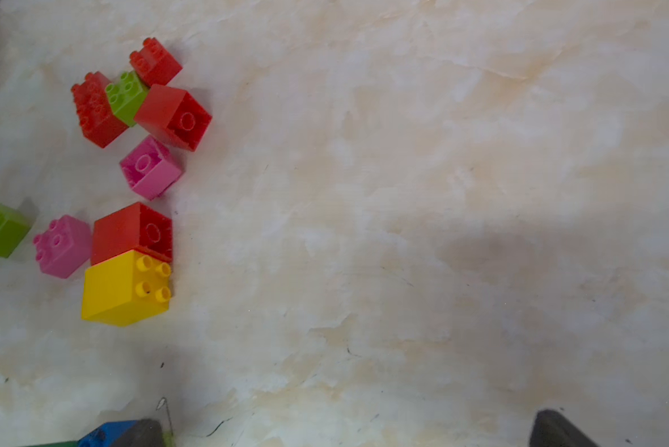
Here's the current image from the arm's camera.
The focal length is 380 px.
Would shoving the square yellow plastic brick located at (125, 291) leftward bring it closer to the middle of the picture?
no

Which side edge, right or left, could the square yellow plastic brick located at (125, 291) reach with the shorter sideways trip?
left

